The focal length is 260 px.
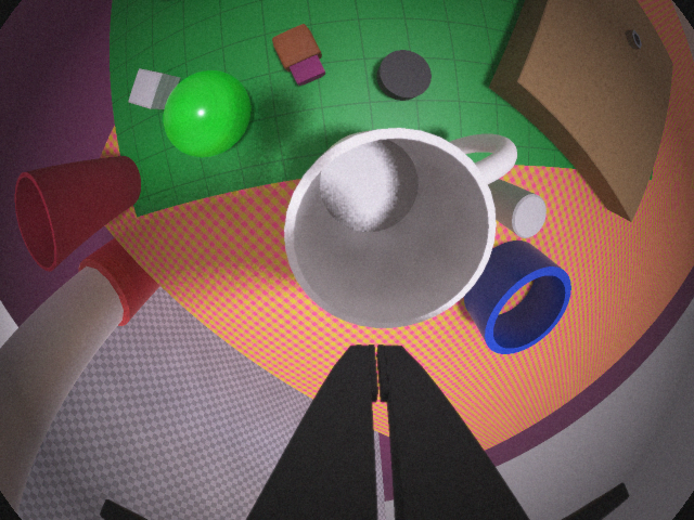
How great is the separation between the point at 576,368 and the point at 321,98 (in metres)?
0.551

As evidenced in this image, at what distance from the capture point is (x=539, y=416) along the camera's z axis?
38.7 centimetres

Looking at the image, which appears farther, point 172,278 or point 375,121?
point 172,278

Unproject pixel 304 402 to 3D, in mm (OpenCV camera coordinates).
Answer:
(-107, 355, 574)

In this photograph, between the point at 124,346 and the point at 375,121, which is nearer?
the point at 375,121

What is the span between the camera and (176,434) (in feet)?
0.936

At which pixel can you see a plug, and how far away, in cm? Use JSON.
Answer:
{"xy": [299, 54], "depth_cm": 11.9}

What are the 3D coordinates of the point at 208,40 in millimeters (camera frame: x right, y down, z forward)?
(-97, -154, 117)

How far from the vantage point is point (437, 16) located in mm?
113

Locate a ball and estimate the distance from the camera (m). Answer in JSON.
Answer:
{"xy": [206, 114], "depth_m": 0.102}

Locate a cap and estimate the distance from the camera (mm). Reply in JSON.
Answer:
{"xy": [403, 75], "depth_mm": 124}

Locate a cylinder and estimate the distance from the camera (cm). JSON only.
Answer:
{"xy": [517, 208], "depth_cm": 12.1}

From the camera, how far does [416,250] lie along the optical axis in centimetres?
13.7

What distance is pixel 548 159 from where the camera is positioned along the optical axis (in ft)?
0.517

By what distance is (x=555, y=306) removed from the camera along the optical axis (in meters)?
0.179

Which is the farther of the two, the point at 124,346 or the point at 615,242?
the point at 124,346

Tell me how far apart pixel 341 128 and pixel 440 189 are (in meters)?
0.078

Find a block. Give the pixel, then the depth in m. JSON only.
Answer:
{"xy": [152, 89], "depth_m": 0.110}

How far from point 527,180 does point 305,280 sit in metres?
0.193

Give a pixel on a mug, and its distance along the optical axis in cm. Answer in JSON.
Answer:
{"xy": [395, 223], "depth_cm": 18.1}

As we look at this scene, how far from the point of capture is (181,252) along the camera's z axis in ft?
0.641

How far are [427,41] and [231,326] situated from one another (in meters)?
0.291

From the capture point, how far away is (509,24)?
10.8cm
